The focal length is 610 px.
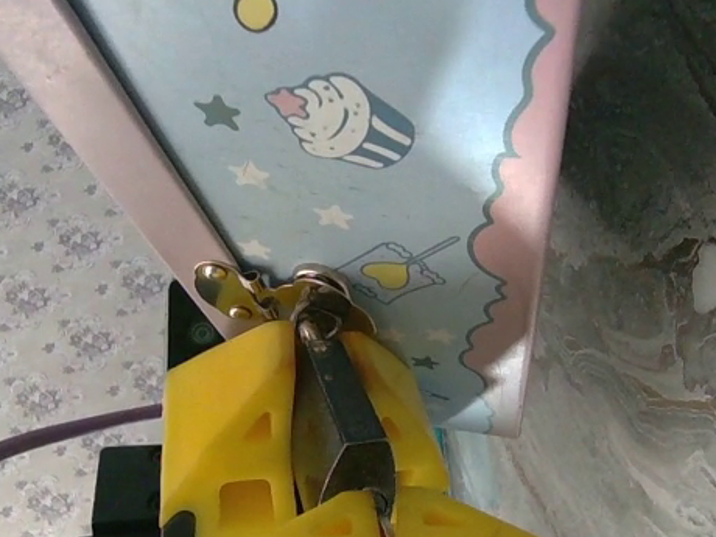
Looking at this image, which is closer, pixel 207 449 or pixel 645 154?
pixel 207 449

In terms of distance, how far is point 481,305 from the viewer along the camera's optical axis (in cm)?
11.0

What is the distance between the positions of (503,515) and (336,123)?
0.35 meters

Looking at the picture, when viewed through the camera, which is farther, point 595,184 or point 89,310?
point 89,310

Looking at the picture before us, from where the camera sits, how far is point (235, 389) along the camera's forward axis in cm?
11.2

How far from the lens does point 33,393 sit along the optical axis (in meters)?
0.69

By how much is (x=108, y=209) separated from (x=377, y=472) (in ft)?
2.26

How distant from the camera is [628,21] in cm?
17.4

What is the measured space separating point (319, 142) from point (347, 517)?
0.05 meters

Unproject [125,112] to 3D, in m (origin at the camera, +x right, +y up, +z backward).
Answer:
(-0.032, 0.021, -0.084)

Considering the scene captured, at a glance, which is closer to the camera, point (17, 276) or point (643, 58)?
point (643, 58)

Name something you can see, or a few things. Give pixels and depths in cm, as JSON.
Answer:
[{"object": "small dark padlock", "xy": [346, 421], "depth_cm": 9.5}, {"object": "pale blue cartoon-printed tin", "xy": [391, 106], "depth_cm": 7.8}]

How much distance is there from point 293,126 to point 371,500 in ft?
0.17

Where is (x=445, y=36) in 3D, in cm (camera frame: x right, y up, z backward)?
(1.0, 2.6, -6.8)

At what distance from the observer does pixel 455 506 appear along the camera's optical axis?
8.3cm

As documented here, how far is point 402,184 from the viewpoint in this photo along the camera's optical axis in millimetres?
89

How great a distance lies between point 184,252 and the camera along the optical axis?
0.361 feet

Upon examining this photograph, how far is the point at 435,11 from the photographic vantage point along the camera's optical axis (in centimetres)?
6.6
